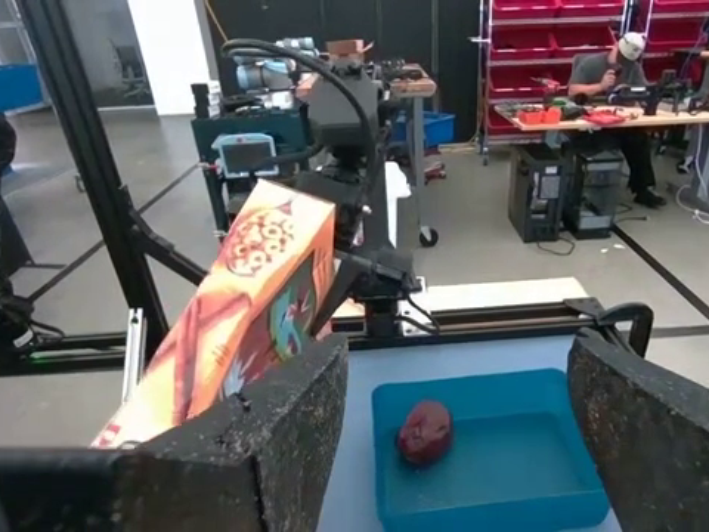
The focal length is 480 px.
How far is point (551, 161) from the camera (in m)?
2.87
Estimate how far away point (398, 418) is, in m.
0.61
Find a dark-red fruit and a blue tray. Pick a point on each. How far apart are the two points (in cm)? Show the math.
Dark-red fruit: at (424, 438), depth: about 55.2 cm
Blue tray: at (513, 481), depth: about 54.7 cm
Gap in the image plane: about 11.3 cm
Depth gap = 55.2 - 54.7 = 0.5 cm
Straight-line distance = sqrt(gap in the image plane^2 + depth gap^2) = sqrt(11.3^2 + 0.5^2) = 11.3 cm
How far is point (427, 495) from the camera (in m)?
0.54
